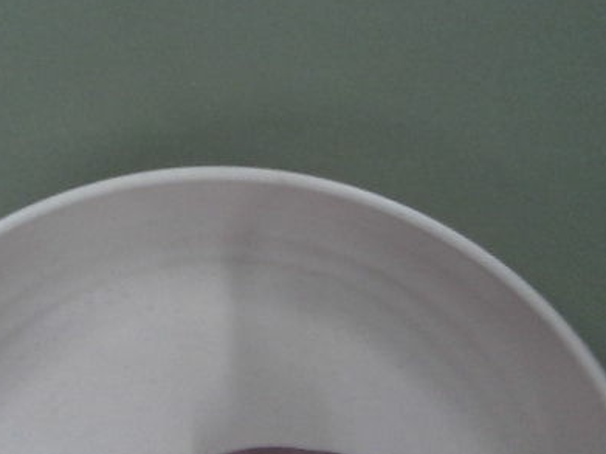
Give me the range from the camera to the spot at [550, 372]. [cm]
Estimated at 16.6 centimetres.
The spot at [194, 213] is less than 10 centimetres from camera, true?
Nope
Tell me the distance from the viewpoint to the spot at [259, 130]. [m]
I'd estimate 0.183 metres.
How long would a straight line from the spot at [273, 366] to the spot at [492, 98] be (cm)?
I'd say 8.7 centimetres.
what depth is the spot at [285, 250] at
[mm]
Approximately 169 millimetres.
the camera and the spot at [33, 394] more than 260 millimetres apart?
Nope
